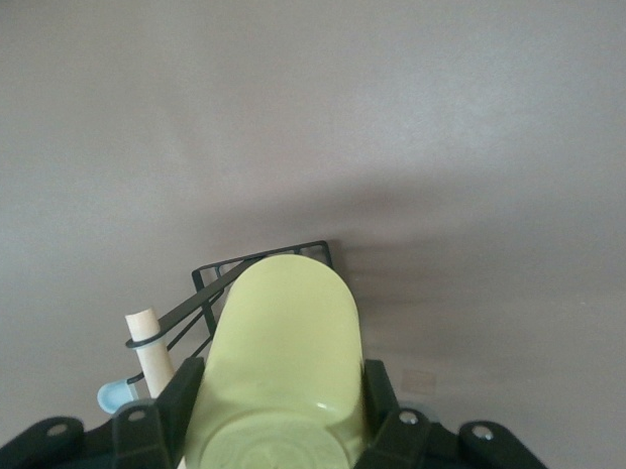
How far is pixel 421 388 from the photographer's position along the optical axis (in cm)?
35.1

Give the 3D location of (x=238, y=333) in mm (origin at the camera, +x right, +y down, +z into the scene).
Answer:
(-28, 37, 145)

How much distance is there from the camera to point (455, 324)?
333 millimetres

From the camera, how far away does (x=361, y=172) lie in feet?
1.067

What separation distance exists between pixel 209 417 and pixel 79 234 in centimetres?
34.8

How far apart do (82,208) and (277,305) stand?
1.050 ft

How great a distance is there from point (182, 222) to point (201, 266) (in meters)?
0.046

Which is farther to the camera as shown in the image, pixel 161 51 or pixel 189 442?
pixel 161 51

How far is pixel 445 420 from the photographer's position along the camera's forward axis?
0.351 m

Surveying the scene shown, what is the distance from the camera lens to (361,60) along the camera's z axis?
1.012ft

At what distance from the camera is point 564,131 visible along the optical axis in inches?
11.38

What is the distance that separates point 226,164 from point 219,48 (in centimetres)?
9.7

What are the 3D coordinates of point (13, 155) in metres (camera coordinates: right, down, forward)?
(-0.303, -0.080, 0.391)

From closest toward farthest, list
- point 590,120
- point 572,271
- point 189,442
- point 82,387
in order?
point 189,442 < point 590,120 < point 572,271 < point 82,387

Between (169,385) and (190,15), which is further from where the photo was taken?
(190,15)

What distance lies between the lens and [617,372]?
0.314 metres

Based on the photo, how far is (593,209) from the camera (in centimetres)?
29.5

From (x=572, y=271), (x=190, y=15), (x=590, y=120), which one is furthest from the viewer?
(x=190, y=15)

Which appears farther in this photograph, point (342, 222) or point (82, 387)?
point (82, 387)

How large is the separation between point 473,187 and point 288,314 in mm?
221

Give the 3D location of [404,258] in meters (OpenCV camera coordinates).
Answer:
(0.077, 0.021, 0.332)

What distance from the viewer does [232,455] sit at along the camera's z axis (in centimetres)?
11.6

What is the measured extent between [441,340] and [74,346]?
0.384 meters
